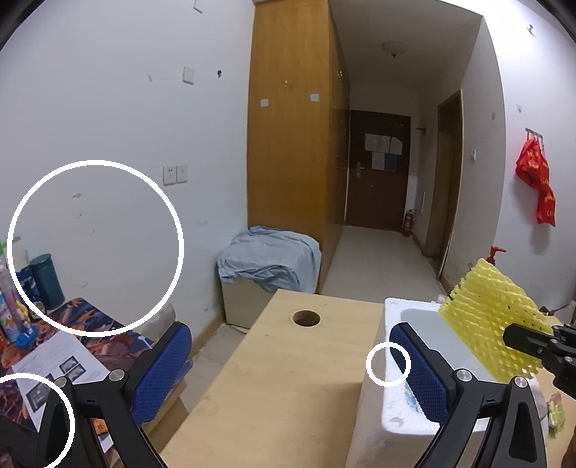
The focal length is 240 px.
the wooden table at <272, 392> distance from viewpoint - 29.9 centimeters
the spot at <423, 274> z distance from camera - 234.3 centimeters
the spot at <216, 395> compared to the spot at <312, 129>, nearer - the spot at <216, 395>
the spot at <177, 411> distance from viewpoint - 27.5 centimeters
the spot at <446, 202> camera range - 248.8 centimeters
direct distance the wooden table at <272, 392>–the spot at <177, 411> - 17.0 centimeters
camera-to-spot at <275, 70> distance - 145.0 centimeters
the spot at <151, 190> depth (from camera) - 89.5 centimeters
